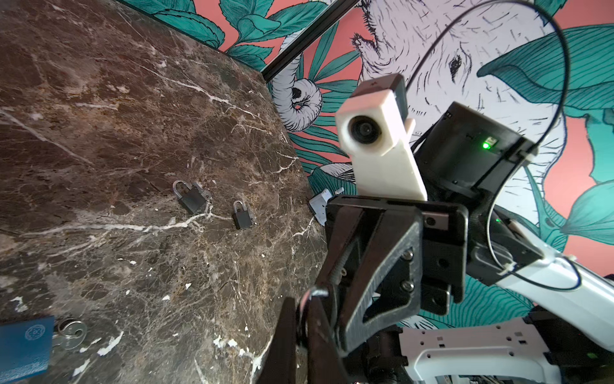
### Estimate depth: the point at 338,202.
~178 millimeters

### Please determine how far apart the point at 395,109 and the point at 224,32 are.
~608 millimeters

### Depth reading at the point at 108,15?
~339 millimeters

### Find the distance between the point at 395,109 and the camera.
~125 millimeters

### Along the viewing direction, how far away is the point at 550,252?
~211 millimeters

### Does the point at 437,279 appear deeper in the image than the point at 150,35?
no

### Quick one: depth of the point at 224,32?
~566 millimeters

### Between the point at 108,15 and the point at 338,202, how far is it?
~455 millimeters

